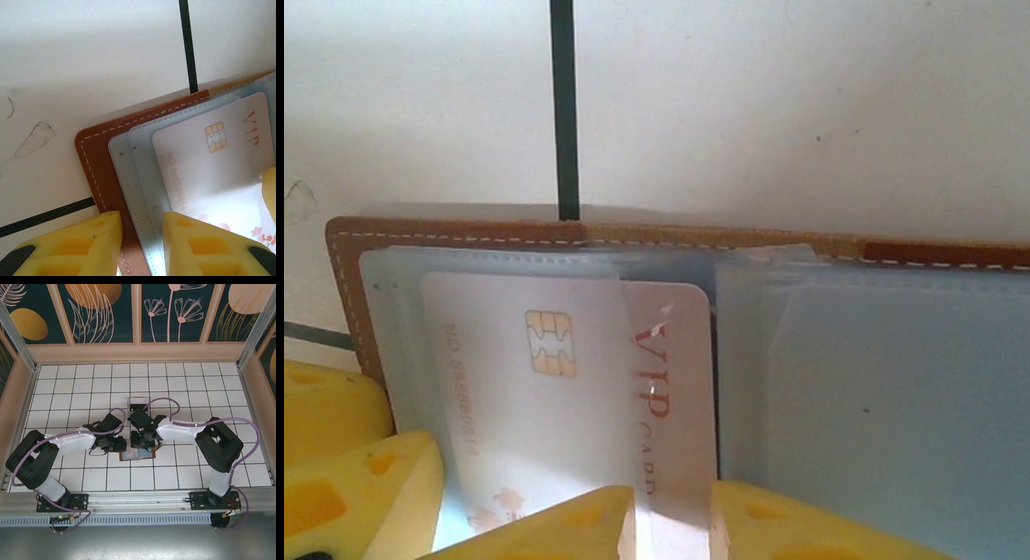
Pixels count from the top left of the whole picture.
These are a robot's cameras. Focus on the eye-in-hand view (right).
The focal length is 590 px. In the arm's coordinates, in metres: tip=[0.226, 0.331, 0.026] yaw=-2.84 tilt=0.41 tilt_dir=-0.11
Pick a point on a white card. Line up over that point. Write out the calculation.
White card: at (563, 396)
Going straight down, the gripper lands at: (683, 495)
Gap right in the image ≈ -0.021 m
Gap up in the image ≈ 0.015 m
Image right, in the arm's axes = (cos(yaw), sin(yaw)) = (cos(-2.84), sin(-2.84)) = (-0.955, -0.297)
Image up, in the arm's axes = (-sin(yaw), cos(yaw)) = (0.297, -0.955)
Move = gap right × image right + gap up × image up = -0.021 × (-0.955, -0.297) + 0.015 × (0.297, -0.955) = (0.025, -0.008) m
Target = tip + move = (0.226, 0.331) + (0.025, -0.008) = (0.251, 0.323) m
Length of the move = √(0.025² + (-0.008)²) = 0.026 m
Already lined up (within 0.02 m)? 0.026 ≥ 0.02, so no
